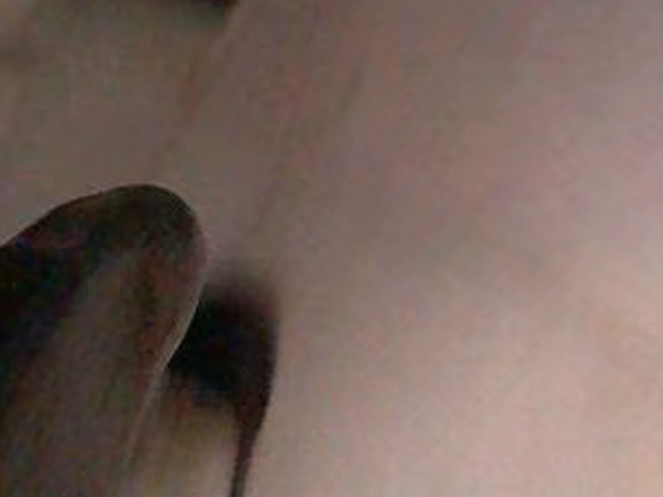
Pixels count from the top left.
Along the viewing direction, how far away is point (450,203)? 63.6 centimetres
What is the depth value of point (548,27)? 62.4 centimetres
For point (489,245) and point (127,299), how much farther from the camera is the first? 55.5 centimetres
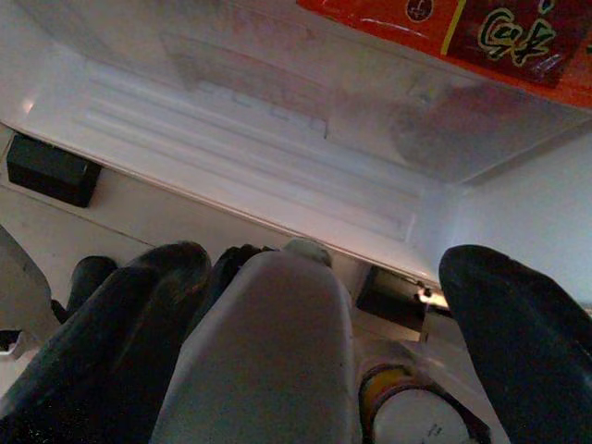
Along the viewing direction, how far away is point (381,392)? 32.2 centimetres
What is the depth value of point (115,83)? 46.9 centimetres
For point (385,191) and point (167,339), how much farther from the camera is the first? 37.3 centimetres
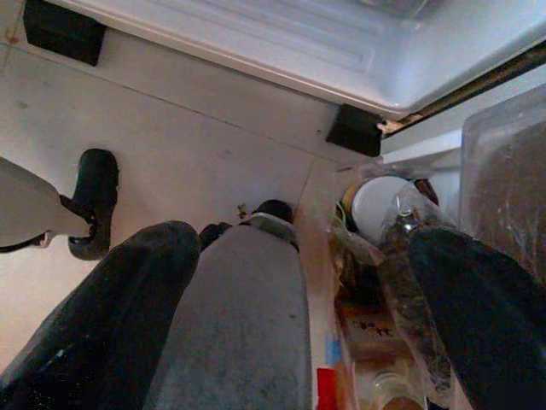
Along the viewing direction, how far away is point (178,121)? 59.5 centimetres
What is the depth value of point (422,14)? 44.6 centimetres
For point (159,64) and point (119,284), how much farther from the camera is the first? 50.7 centimetres
